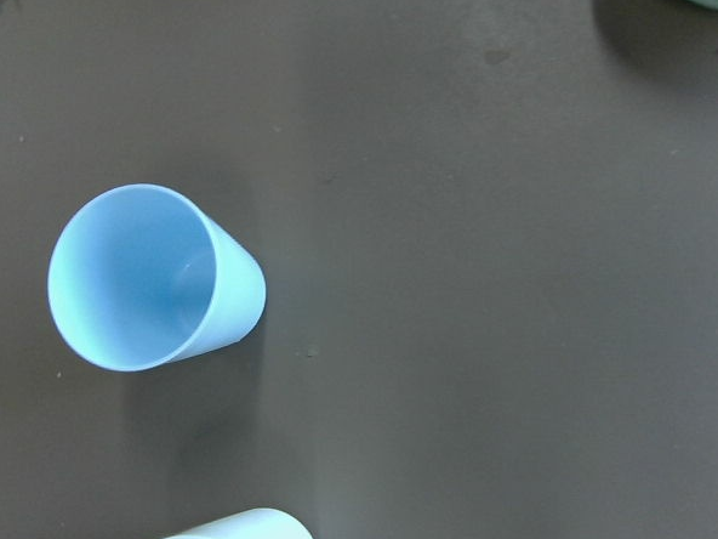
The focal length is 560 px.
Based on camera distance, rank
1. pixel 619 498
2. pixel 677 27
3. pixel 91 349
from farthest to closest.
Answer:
pixel 677 27 → pixel 619 498 → pixel 91 349

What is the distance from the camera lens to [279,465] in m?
0.288

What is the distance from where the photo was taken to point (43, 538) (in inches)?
12.01

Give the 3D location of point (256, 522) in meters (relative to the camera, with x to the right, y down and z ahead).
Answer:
(-0.046, 0.114, 0.253)

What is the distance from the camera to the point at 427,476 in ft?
0.897

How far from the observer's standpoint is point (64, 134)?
0.343m

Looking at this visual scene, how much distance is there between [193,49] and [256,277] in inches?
5.91

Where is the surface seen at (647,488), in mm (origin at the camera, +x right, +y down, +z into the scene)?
(133, 101, 255)

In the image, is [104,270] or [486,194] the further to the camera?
[486,194]

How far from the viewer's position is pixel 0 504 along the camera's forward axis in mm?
313

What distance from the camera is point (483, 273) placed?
28.4cm

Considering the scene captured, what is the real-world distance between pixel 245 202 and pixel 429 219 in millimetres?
103

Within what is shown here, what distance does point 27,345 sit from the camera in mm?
326

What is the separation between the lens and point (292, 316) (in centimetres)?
29.9

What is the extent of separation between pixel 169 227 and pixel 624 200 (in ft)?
0.730

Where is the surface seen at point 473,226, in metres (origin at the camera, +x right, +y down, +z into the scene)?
(0.059, -0.022, 0.289)

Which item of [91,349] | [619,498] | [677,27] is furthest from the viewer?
[677,27]

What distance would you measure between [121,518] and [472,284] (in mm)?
223

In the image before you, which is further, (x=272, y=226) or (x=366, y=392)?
(x=272, y=226)

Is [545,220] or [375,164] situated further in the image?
[375,164]

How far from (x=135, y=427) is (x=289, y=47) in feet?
0.751

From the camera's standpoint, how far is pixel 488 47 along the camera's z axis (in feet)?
0.991

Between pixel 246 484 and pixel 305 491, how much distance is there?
0.031 m
